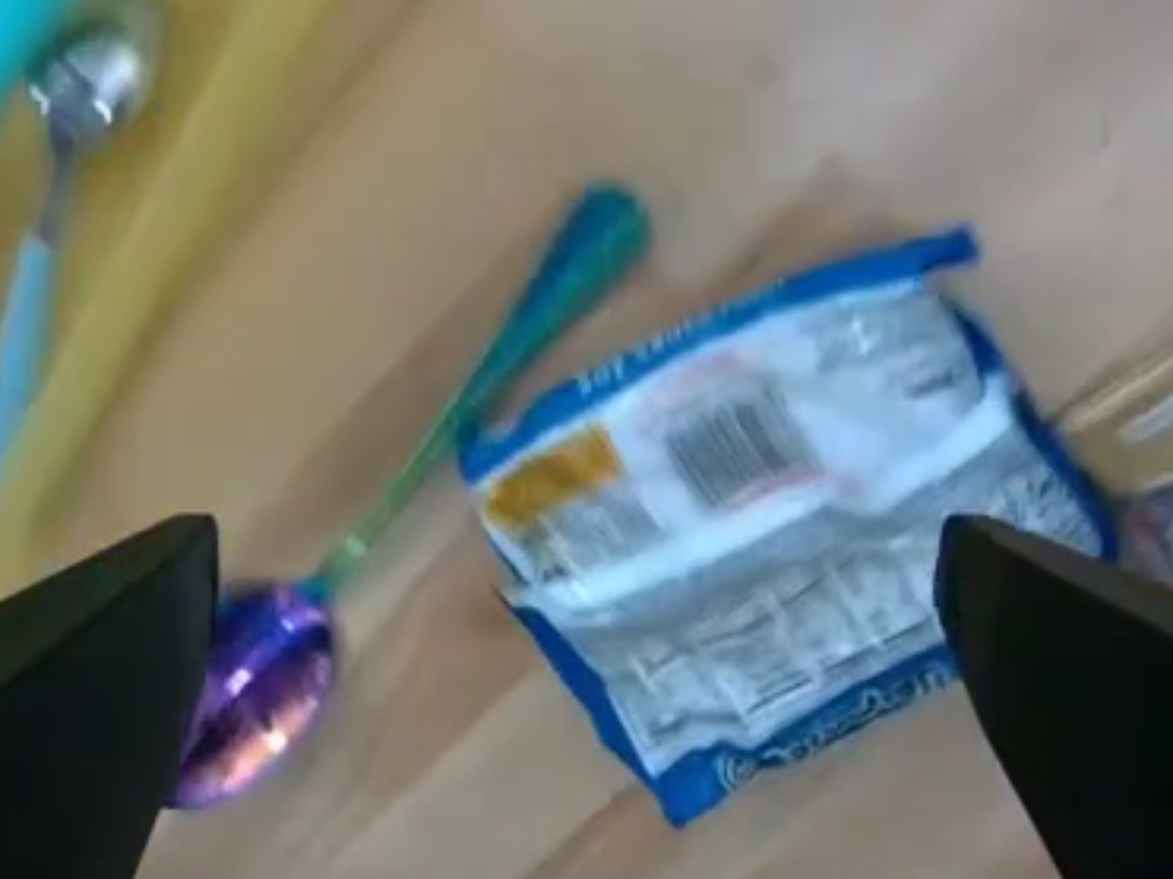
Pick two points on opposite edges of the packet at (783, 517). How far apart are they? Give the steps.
Physical span ≈ 13.0 cm
Edge pixels: (540, 648), (1020, 391)
Span in the image = √((1020 - 540)² + (648 - 391)²) = 544 px
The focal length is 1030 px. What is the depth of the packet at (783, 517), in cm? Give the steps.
Distance from the camera = focal length · physical span / span in the image = 1030 · 13.0 / 544 = 24.6 cm
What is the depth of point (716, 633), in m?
0.245
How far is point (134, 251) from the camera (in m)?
0.266
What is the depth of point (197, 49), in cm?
25.2
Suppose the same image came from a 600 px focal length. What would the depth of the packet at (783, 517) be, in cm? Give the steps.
Distance from the camera = focal length · physical span / span in the image = 600 · 13.0 / 544 = 14.3 cm
